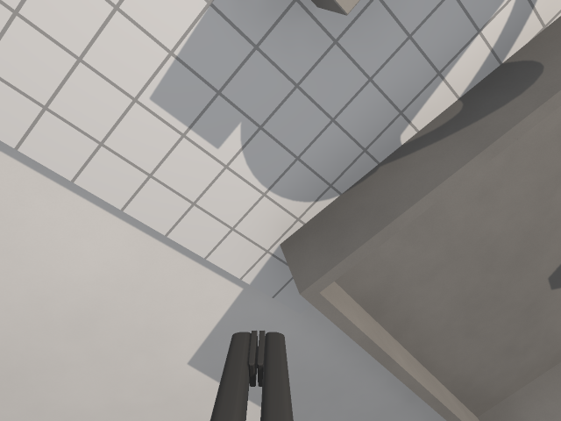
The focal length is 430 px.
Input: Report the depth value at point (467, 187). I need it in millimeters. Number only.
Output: 265
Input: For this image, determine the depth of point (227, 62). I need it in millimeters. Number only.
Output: 200
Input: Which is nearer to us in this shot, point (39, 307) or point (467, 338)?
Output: point (39, 307)
